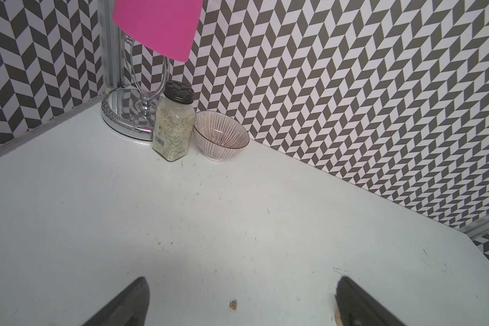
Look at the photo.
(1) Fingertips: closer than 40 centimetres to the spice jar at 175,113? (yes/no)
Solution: Yes.
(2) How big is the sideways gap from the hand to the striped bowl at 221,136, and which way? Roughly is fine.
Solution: 3 centimetres to the left.
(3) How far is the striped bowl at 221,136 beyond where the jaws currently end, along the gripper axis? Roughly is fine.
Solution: About 35 centimetres.
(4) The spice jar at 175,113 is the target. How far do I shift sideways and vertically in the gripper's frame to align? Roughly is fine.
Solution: 9 centimetres to the left, 4 centimetres up.
